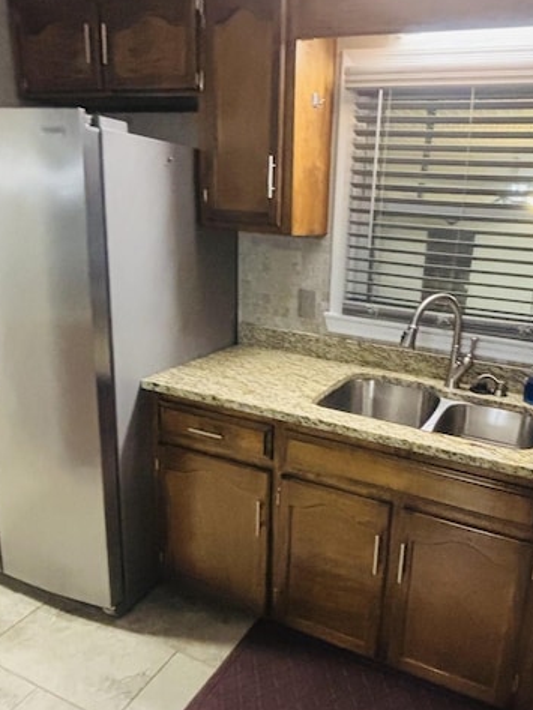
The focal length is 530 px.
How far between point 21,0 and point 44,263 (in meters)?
1.23

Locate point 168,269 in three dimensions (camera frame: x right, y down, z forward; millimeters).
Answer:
(-342, -318, 2032)

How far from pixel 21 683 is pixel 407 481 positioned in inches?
55.8

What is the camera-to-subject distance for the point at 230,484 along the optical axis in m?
1.92

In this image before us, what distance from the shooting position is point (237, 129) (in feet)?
6.31

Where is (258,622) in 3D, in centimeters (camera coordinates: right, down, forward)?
(-1, 102, 205)

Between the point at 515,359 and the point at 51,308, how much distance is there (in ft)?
5.40

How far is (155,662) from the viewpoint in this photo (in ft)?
6.20

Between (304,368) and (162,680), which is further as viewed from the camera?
(304,368)

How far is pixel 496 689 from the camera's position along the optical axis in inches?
60.4

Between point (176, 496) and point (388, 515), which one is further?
point (176, 496)

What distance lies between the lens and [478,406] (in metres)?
1.82

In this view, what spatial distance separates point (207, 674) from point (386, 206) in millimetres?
1837

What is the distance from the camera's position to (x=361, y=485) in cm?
164

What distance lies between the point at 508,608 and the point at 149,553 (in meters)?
1.39

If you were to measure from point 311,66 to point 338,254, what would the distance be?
2.31ft

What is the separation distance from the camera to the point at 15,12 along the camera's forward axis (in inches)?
90.5

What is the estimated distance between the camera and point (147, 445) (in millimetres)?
2077

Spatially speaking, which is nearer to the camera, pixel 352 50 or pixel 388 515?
pixel 388 515

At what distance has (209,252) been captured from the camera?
87.2 inches

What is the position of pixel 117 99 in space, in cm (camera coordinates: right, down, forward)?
(-58, -105, 228)
